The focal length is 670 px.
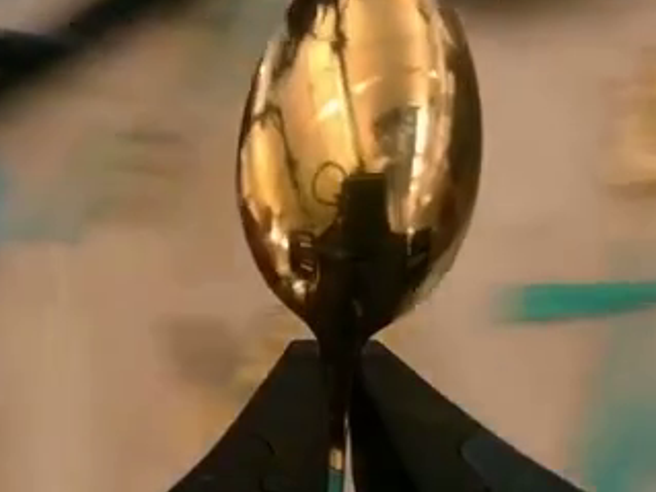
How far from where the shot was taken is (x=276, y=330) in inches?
13.64

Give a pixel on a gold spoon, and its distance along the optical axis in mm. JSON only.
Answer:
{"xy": [360, 145], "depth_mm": 91}

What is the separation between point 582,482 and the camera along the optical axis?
25.9 cm

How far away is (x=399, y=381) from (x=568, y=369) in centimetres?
21.3

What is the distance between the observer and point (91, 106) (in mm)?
523

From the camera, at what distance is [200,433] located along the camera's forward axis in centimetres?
33.4

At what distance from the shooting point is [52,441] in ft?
1.22

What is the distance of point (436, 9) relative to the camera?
97mm

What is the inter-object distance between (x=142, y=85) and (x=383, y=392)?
470 mm

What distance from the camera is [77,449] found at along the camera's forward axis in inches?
14.18

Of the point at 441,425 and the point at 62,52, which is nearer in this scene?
the point at 441,425

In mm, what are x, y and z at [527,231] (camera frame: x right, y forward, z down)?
(91, 319, -7)

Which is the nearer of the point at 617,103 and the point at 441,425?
the point at 441,425

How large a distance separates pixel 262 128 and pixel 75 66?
1.697 ft

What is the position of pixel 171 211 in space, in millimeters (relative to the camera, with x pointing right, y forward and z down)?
(-101, 424, -22)

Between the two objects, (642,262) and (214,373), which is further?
(214,373)

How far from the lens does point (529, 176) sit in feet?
1.09

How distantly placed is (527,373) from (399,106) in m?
0.22
